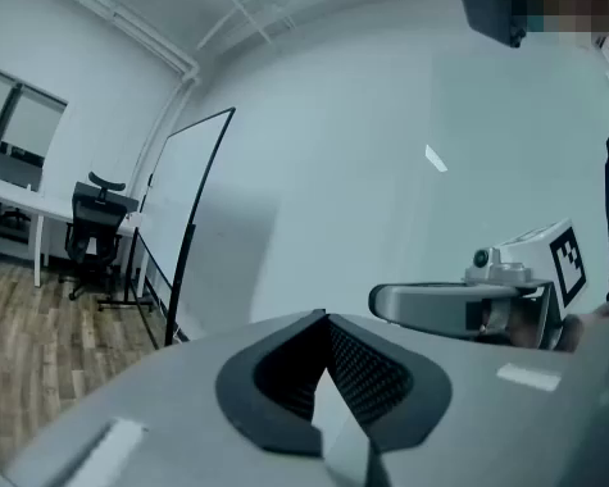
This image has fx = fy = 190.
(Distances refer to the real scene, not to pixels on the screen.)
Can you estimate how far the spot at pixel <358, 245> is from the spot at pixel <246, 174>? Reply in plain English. The 3D distance between the spot at pixel <246, 174> and the spot at pixel <358, 245> comes to 0.97 m.
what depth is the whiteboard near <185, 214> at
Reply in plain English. Seen from the camera, the whiteboard near <185, 214> lies at a depth of 0.84 m.
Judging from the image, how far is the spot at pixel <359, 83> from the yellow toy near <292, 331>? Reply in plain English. I'd need a view that shows the yellow toy, and this one doesn't.
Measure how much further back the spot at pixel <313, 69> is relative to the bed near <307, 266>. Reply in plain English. I can't answer that: there isn't a bed in the photo.
